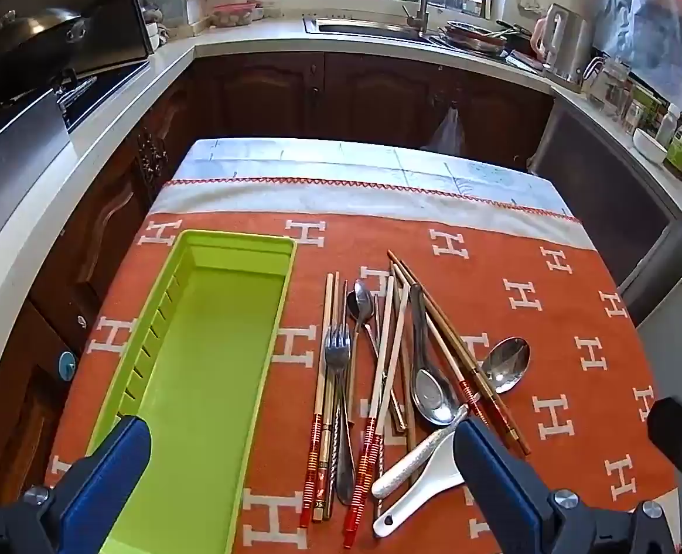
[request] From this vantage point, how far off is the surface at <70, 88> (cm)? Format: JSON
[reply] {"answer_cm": 50.7}
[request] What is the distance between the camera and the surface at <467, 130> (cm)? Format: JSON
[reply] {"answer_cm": 103.9}
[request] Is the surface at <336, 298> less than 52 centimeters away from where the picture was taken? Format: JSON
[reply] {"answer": true}
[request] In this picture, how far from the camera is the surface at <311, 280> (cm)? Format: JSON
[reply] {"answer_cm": 36.5}
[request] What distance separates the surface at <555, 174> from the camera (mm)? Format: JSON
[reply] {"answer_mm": 973}
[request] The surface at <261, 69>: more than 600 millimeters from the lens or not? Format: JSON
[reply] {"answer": true}
